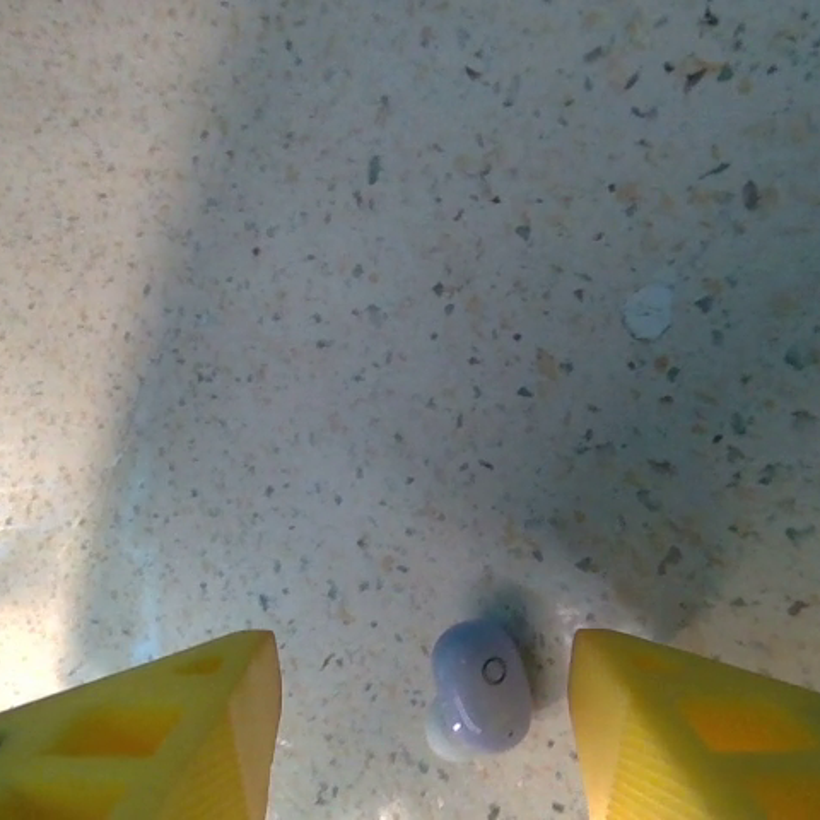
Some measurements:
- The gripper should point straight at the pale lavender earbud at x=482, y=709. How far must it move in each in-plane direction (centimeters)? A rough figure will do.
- right 1 centimetre / down 2 centimetres
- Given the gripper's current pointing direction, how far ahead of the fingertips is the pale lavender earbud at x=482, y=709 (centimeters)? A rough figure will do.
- approx. 1 centimetre
